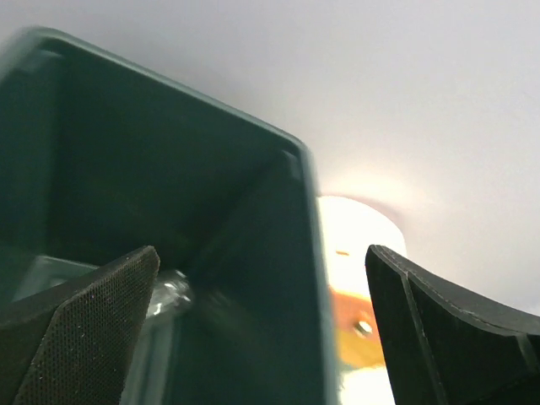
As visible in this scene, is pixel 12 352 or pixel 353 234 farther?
pixel 353 234

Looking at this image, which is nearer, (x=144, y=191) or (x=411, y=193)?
(x=144, y=191)

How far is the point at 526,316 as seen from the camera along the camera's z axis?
7.7 cm

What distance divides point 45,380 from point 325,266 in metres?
0.243

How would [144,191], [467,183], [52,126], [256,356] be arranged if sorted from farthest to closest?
[467,183] > [144,191] > [52,126] > [256,356]

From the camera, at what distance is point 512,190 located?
54.2cm

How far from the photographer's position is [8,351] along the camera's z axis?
67 millimetres

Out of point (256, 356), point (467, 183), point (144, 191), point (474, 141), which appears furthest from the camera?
point (467, 183)

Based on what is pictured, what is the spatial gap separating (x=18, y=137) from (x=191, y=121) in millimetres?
144

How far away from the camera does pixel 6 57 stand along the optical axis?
0.854 feet

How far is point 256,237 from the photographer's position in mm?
406

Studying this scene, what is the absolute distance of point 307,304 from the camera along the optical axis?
0.944 ft

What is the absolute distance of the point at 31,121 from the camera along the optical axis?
1.046 feet

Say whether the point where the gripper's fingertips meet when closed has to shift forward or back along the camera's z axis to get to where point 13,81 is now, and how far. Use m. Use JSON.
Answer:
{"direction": "forward", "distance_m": 0.118}

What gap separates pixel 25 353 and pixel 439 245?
697mm

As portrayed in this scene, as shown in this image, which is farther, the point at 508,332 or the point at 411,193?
the point at 411,193

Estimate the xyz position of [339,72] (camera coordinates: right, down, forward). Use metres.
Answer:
(0.077, -0.144, 0.402)

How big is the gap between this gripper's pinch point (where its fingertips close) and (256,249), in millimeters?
247

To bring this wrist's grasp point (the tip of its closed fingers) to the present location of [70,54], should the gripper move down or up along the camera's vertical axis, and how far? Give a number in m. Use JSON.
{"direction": "up", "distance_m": 0.143}

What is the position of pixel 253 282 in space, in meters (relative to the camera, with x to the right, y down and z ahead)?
(-0.017, 0.082, 0.377)

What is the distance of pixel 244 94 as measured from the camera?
425 mm

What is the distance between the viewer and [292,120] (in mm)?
453

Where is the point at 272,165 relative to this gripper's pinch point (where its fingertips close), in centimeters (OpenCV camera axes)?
(0.7, -6.0, 24.9)

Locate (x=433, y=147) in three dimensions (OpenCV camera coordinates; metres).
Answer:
(0.217, -0.073, 0.480)

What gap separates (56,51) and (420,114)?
1.260 ft

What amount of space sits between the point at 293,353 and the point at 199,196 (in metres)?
0.223

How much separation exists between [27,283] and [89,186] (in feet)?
0.545
